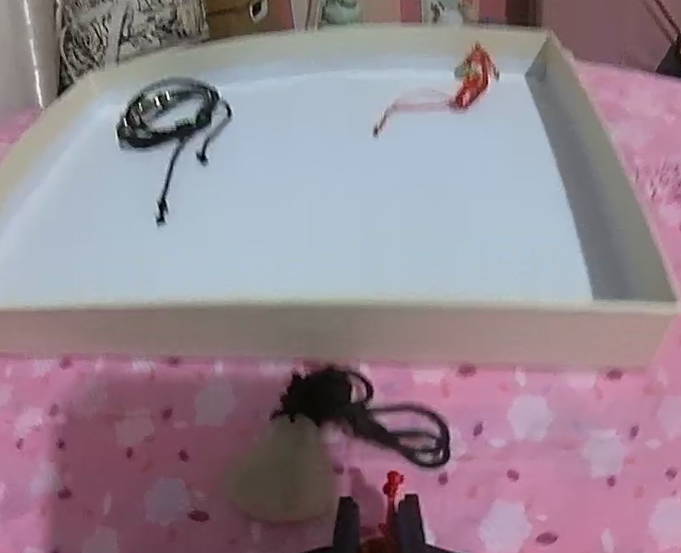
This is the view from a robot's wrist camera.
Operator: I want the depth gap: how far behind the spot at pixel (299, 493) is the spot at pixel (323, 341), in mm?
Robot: Something like 25 millimeters.
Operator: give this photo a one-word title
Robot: trinkets
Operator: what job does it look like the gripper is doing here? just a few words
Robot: sorting small corded accessories
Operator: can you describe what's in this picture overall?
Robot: a shallow white box sits on a pink patterned cloth, with a black cord loop and a small red corded item inside it. in front of the box there's a pale pendant-like piece on a black cord. dark gripper tips show at the bottom edge, with something small and red between them.
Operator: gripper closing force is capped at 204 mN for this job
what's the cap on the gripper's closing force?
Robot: the closing force is capped at 204 mN.
